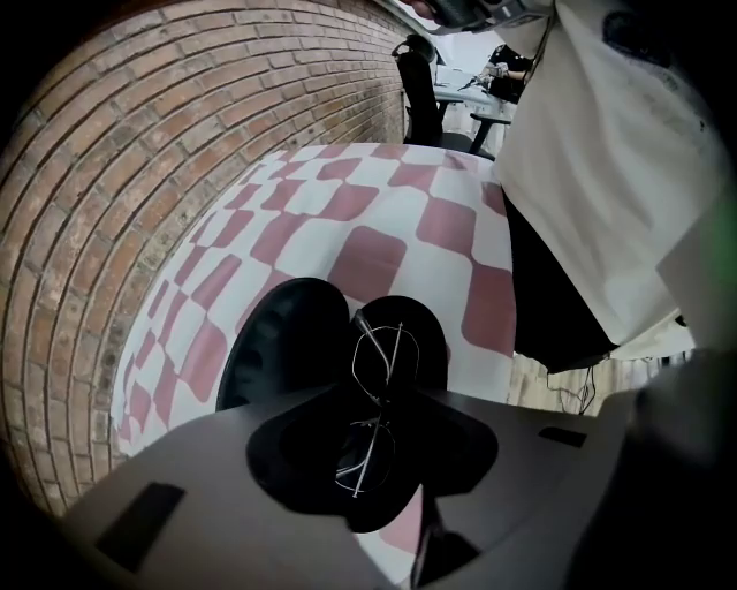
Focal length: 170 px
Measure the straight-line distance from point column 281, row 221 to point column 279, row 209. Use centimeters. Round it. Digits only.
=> 4
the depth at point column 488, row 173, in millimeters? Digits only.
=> 221
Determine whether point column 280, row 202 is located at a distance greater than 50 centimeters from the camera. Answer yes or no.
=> no
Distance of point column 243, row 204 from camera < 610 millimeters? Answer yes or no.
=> yes
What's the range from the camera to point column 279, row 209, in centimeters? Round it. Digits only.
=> 24
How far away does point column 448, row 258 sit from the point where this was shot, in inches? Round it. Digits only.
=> 7
